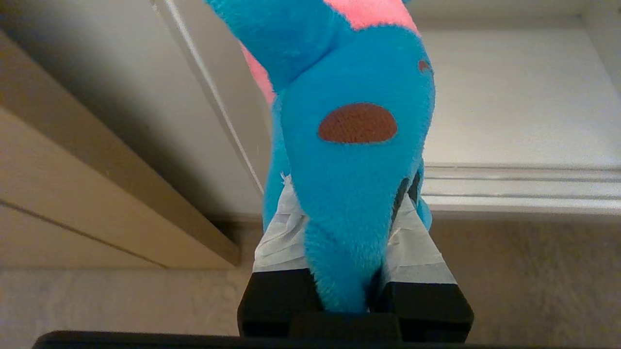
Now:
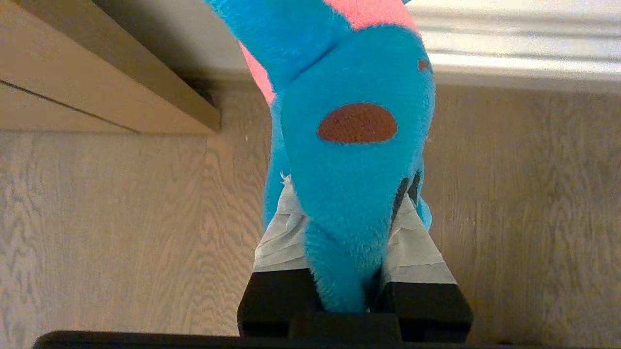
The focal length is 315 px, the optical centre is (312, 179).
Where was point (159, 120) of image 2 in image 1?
[190, 259]
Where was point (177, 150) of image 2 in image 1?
[199, 283]
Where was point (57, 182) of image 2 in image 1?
[85, 317]
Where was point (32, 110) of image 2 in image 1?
[89, 254]
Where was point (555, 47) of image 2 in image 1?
[514, 187]
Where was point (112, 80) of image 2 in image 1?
[166, 234]
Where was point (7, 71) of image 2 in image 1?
[93, 230]
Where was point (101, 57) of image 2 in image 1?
[165, 222]
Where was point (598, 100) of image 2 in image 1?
[566, 227]
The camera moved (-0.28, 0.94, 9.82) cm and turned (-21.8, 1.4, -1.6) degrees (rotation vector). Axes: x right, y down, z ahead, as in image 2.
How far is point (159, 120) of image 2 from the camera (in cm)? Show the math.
Match in image 1: (190, 259)
Lens distortion: small
Corrected for the turn = (190, 259) rotated by (21.8, -1.4, 1.6) degrees = (183, 134)
Parallax in x = 183 - 159 = 24 px
Pixels from centre = 183 - 312 = -129 px
Depth = (focal length * move right - pixels from centre * move ahead) / parallax = (315 * (-0.28) - (-129) * 9.82) / 24 = (-88.2 - (-1266.78)) / 24 = 1178.58 / 24 = 49.1 cm
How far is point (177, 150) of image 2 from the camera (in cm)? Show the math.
Match in image 1: (199, 283)
Lens distortion: small
Corrected for the turn = (199, 283) rotated by (21.8, -1.4, 1.6) degrees = (195, 157)
Parallax in x = 195 - 177 = 18 px
Pixels from centre = 195 - 312 = -117 px
Depth = (focal length * move right - pixels from centre * move ahead) / parallax = (315 * (-0.28) - (-117) * 9.82) / 18 = (-88.2 - (-1148.94)) / 18 = 1060.74 / 18 = 58.9 cm
